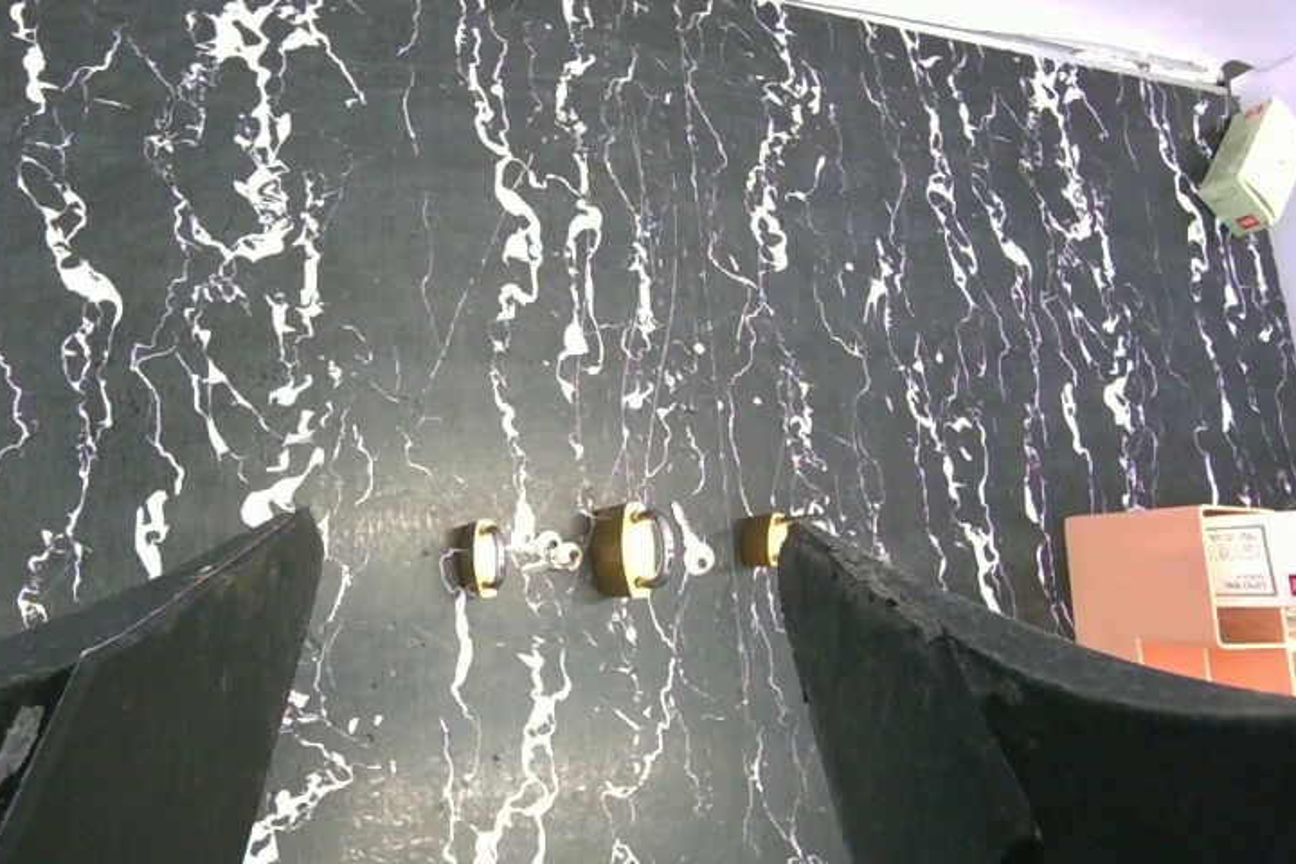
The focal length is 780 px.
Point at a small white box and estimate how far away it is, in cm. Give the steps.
Location: (1257, 162)
Opposite edges: (1226, 228), (1286, 107)
Size in pixels = √((1286 − 1226)² + (228 − 107)²) = 135 px
Real size ≈ 11.5 cm
Distance from the camera = focal length × real size / size in pixels = 780 × 11.5 / 135 = 66.4 cm
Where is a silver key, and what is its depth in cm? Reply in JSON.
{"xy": [553, 557], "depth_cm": 41.4}
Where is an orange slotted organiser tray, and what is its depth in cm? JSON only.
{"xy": [1145, 576], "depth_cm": 49.2}
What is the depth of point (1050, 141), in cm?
61.3
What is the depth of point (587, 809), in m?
0.399
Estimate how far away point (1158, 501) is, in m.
0.582
